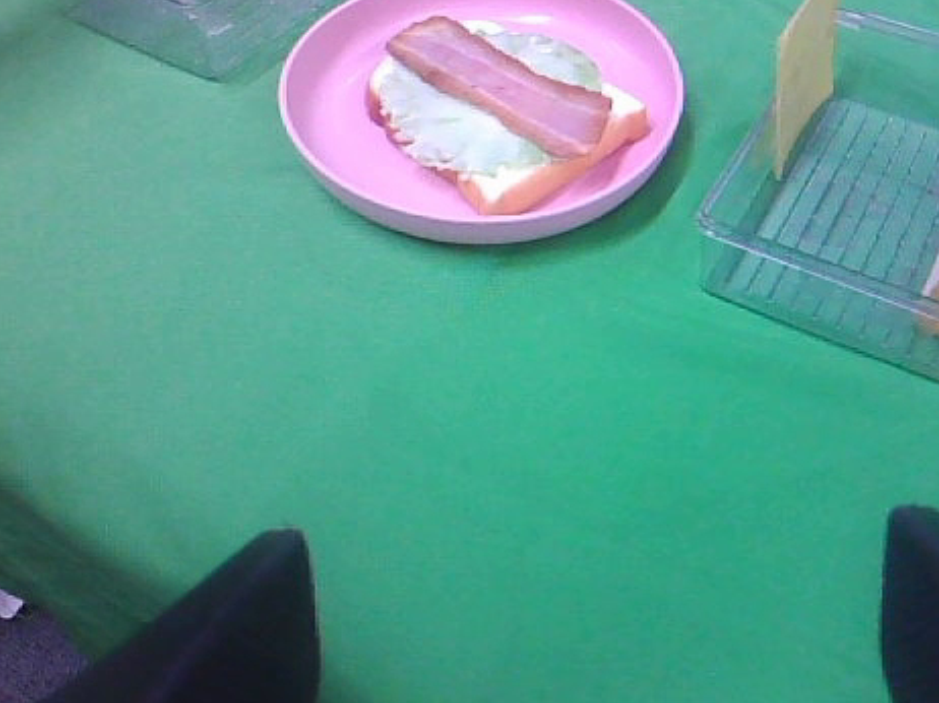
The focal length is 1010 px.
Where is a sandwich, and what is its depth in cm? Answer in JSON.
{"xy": [501, 108], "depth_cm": 50.2}
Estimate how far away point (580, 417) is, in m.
0.42
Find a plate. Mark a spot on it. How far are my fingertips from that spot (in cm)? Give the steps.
Where the fingertips would meet: pixel (587, 587), depth ≈ 12.0 cm
Plate: pixel (348, 153), depth ≈ 51.4 cm
Ahead = object depth - fingertip depth = 51.4 - 12.0 = 39.4 cm
Right of the fingertips ≈ -12.0 cm
Down from the fingertips ≈ -11.7 cm
Distance = sqrt(ahead^2 + right^2 + down^2) = sqrt(39.4^2 + (-12.0)^2 + (-11.7)^2) = 42.8 cm
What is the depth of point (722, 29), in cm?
61.2
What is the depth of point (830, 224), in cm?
50.2
